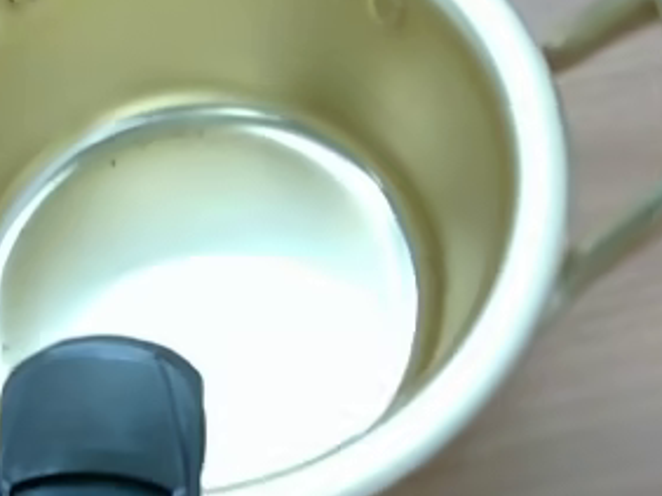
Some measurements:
### Between the point at (470, 69) and the point at (127, 27), which is further from where the shot was taken? Answer in a sentence.
I think the point at (127, 27).

### Check whether the distance from the camera to the point at (80, 473) is below 7 centimeters.
no

### Kindly provide the distance between the point at (491, 381) and the point at (470, 69). (in cm) Tell me briefly.
About 7.2 centimeters apart.

### What's the distance to the point at (491, 381) from the camera position, in cm? Tell me briefly.
16.7 centimeters from the camera.

### Give me the range from the camera to the point at (219, 128). (in cm) Answer in a sentence.
I'd estimate 26.4 centimeters.

### What's the range from the camera to the point at (261, 168), in cm? Tell me briefly.
Somewhere near 25.9 centimeters.

### how far apart the point at (219, 128) and the point at (80, 473)
(in cm) Tell me briefly.
Best guess: 17.4 centimeters.

### Estimate the camera's range to the point at (367, 266). (in cm) Answer in a sentence.
The depth is 24.7 centimeters.

